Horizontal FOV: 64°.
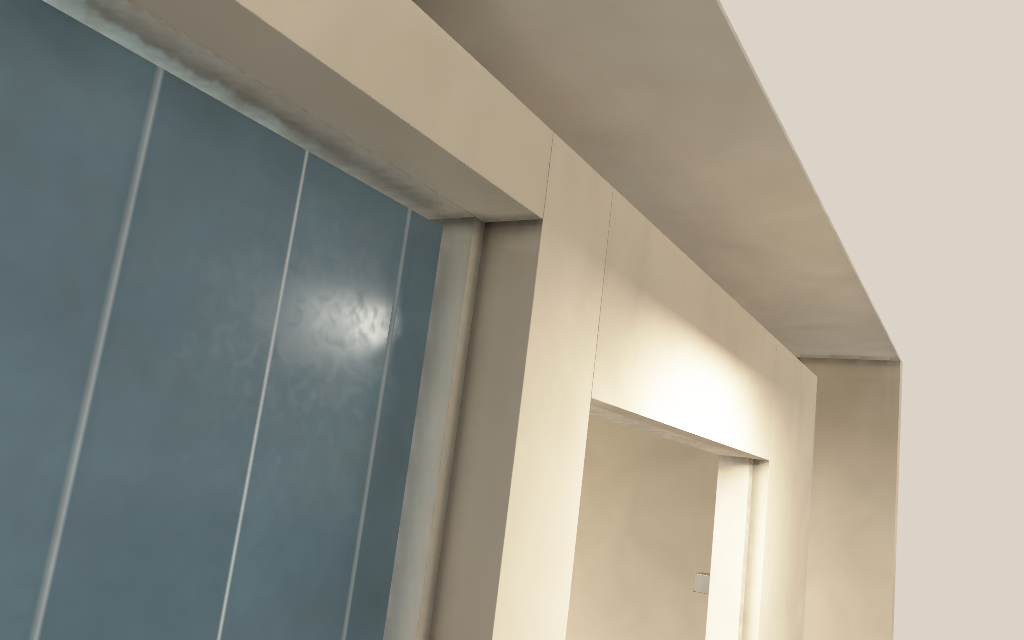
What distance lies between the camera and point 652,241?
1.72 m

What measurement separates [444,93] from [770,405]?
192.0 centimetres

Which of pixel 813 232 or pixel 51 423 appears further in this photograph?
pixel 813 232

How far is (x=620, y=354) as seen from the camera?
158.1cm

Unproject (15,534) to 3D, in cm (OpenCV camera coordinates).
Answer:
(-44.9, 19.4, 74.2)

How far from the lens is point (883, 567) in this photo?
343.5 cm

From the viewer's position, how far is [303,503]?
1.05 m

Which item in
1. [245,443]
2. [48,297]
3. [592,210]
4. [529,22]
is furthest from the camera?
[592,210]

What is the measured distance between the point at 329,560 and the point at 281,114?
58.3 centimetres

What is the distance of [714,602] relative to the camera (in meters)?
2.58

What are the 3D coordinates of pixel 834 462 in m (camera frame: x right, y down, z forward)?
(1.422, 0.628, 3.620)

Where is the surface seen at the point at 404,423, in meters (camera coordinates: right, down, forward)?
(-0.161, 0.155, 1.230)

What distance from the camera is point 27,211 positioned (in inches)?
29.43

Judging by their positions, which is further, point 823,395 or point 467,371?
point 823,395

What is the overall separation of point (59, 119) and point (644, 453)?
3.56 m

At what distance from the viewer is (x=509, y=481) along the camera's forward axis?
1.23 m

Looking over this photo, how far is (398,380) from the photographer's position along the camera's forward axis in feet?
3.99

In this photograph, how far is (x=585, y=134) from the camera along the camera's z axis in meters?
1.69

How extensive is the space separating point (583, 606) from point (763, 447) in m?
1.83

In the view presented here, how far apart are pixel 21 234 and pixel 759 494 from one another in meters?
2.35

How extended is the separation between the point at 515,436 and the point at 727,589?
1634 mm

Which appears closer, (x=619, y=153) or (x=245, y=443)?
(x=245, y=443)

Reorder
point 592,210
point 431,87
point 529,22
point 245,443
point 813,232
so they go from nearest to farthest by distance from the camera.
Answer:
point 245,443, point 431,87, point 529,22, point 592,210, point 813,232
